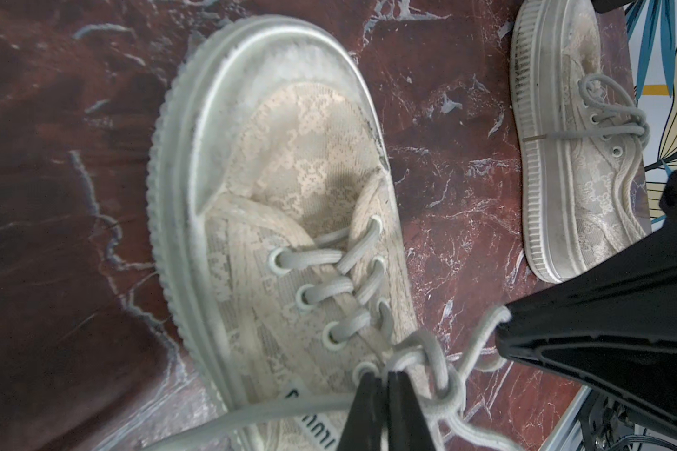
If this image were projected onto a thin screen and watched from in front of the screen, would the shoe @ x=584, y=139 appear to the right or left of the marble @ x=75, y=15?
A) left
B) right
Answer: B)
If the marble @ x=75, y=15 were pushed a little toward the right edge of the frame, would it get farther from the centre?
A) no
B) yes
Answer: A)
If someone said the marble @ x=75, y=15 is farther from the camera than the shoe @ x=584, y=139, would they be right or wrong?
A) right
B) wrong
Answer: B)
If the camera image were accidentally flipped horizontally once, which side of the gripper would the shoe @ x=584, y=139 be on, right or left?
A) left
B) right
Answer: A)
